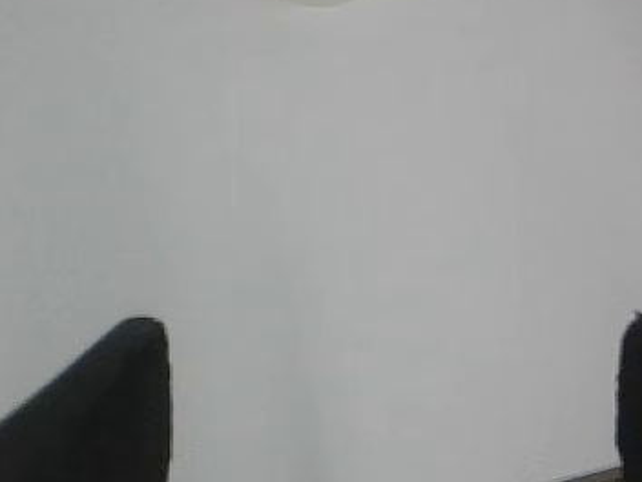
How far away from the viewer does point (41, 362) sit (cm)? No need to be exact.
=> 36 centimeters
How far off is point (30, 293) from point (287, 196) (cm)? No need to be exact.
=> 11 centimeters
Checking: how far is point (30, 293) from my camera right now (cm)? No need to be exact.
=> 38 centimeters
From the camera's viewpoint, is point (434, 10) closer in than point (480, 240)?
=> no
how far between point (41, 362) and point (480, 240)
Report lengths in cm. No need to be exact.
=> 18 centimeters
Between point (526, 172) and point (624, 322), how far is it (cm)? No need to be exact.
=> 8 centimeters
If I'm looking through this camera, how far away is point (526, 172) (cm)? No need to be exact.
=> 40 centimeters
